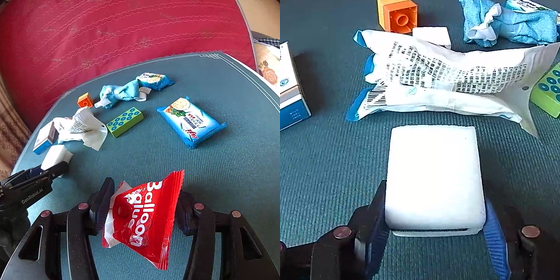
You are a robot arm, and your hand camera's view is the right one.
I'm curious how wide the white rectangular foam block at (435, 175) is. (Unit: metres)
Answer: 0.043
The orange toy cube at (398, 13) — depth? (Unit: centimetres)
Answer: 22.7
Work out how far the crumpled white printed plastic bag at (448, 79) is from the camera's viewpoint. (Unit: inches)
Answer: 5.7
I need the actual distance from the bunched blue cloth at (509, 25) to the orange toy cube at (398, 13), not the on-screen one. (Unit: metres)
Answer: 0.114
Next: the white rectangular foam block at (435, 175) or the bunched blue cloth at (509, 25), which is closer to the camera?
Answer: white rectangular foam block
